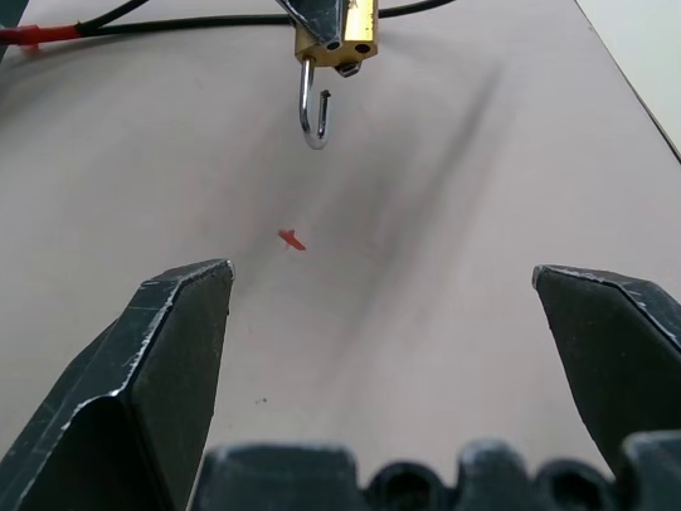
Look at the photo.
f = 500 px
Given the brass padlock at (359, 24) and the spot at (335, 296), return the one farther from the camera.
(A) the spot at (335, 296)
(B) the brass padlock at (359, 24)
A
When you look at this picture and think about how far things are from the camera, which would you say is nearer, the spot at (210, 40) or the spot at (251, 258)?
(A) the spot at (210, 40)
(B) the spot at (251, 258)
B
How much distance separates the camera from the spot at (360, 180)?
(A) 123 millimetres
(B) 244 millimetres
B
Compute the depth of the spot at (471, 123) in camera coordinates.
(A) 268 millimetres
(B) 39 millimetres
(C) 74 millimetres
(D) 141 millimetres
A
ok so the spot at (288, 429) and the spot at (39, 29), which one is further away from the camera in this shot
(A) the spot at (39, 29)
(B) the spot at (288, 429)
A
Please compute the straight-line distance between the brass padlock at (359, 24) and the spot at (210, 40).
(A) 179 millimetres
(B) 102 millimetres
A
